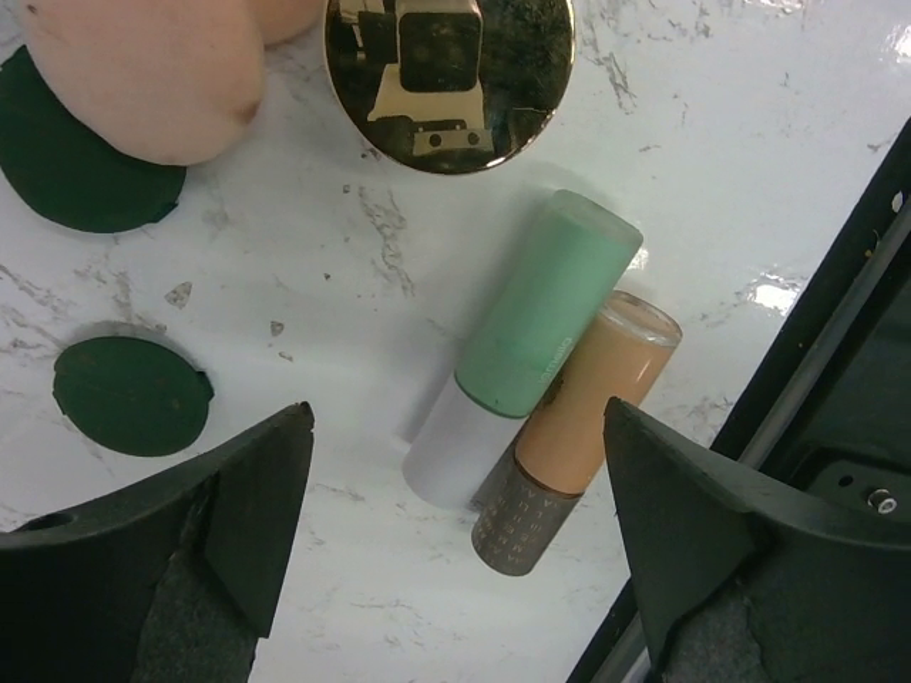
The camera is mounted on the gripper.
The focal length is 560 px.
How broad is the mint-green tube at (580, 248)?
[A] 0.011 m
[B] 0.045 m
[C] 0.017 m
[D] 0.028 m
[D] 0.028 m
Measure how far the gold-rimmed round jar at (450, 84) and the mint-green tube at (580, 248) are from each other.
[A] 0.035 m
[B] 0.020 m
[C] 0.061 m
[C] 0.061 m
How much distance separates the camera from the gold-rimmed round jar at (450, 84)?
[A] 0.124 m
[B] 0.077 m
[A] 0.124 m
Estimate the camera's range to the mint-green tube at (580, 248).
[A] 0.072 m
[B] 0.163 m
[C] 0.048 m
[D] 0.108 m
[B] 0.163 m
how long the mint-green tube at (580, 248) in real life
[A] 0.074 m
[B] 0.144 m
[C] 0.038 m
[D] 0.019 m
[A] 0.074 m
